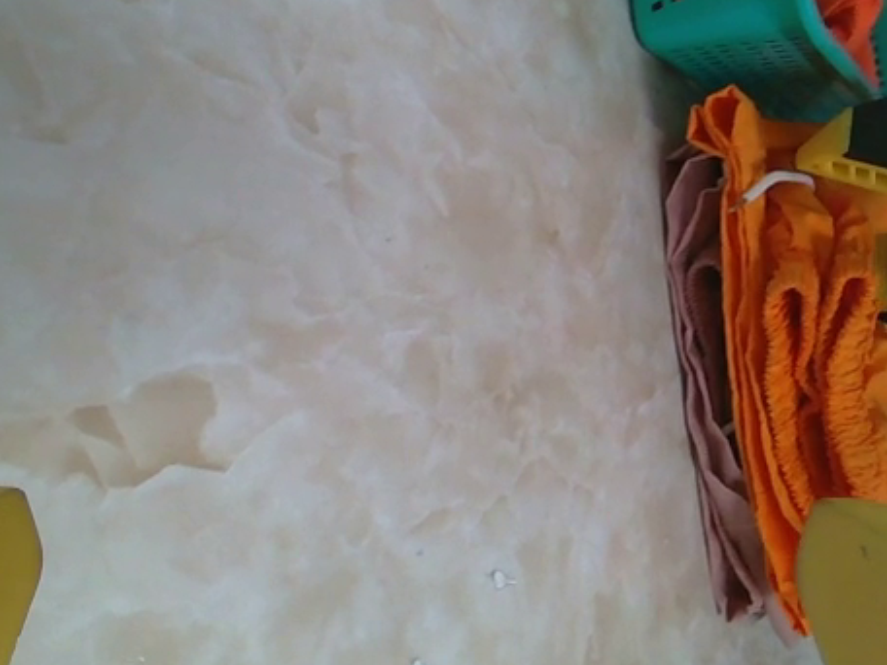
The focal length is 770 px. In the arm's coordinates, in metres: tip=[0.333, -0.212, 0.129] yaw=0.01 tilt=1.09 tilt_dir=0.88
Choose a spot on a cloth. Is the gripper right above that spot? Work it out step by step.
Cloth: pixel (816, 364)
Where the gripper would land: (2, 504)
Error right in the picture: about 0.396 m
Error up in the picture: about 0.068 m
Picture right, in the arm's axes = (cos(yaw), sin(yaw)) = (cos(0.01), sin(0.01)) = (1.000, 0.010)
Picture up, in the arm's axes = (-sin(yaw), cos(yaw)) = (-0.010, 1.000)
Move = error right * picture right + error up * picture up = 0.396 * (1.000, 0.010) + 0.068 * (-0.010, 1.000) = (0.395, 0.072) m
New position = tip + move = (0.333, -0.212) + (0.395, 0.072) = (0.728, -0.140) m
Distance to move = sqrt(0.395^2 + 0.072^2) = 0.402 m
Lined up (within 0.02 m)? 0.402 >= 0.02, so no
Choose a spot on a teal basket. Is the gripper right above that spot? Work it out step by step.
Teal basket: pixel (724, 8)
Where the gripper would land: (2, 504)
Error right in the picture: about 0.315 m
Error up in the picture: about 0.256 m
Picture right, in the arm's axes = (cos(yaw), sin(yaw)) = (cos(0.01), sin(0.01)) = (1.000, 0.010)
Picture up, in the arm's axes = (-sin(yaw), cos(yaw)) = (-0.010, 1.000)
Move = error right * picture right + error up * picture up = 0.315 * (1.000, 0.010) + 0.256 * (-0.010, 1.000) = (0.312, 0.259) m
New position = tip + move = (0.333, -0.212) + (0.312, 0.259) = (0.645, 0.047) m
Distance to move = sqrt(0.312^2 + 0.259^2) = 0.405 m
Lined up (within 0.02 m)? 0.405 >= 0.02, so no
